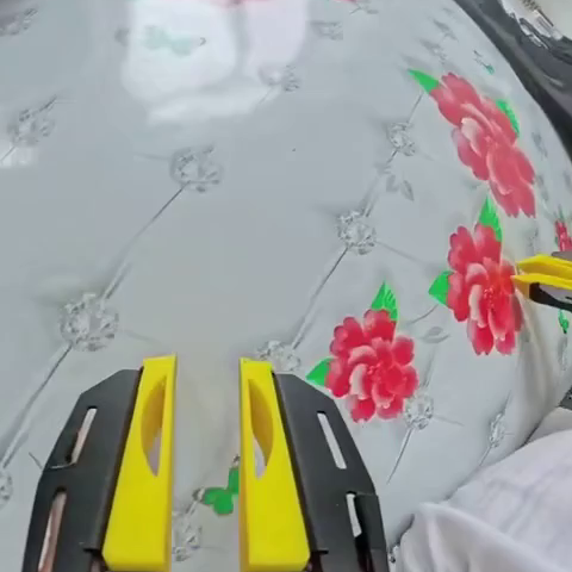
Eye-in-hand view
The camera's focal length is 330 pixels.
* **depth at point 393,342:** 28.8 cm
* **depth at point 174,107:** 25.6 cm
* **depth at point 335,105:** 32.5 cm
* **depth at point 263,186:** 27.0 cm
* **depth at point 305,247:** 27.2 cm
* **depth at point 473,461:** 30.3 cm
